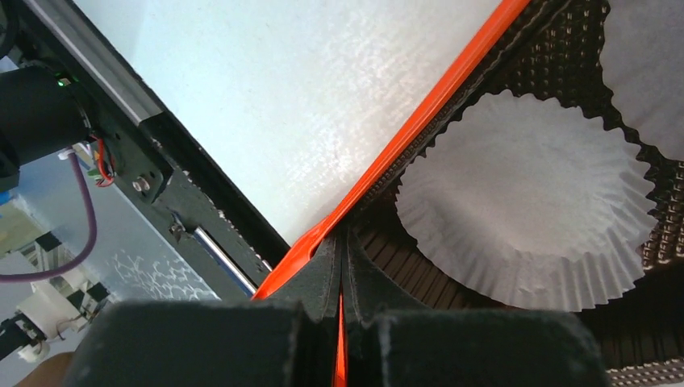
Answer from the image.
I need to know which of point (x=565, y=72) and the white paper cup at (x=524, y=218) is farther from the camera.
the white paper cup at (x=524, y=218)
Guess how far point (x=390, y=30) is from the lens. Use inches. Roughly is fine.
5 in
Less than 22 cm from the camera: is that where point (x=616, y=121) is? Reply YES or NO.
YES
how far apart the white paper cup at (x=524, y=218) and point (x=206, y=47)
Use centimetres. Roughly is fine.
18 cm
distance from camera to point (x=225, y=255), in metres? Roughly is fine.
0.32 m
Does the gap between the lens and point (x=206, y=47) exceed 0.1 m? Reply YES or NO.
YES
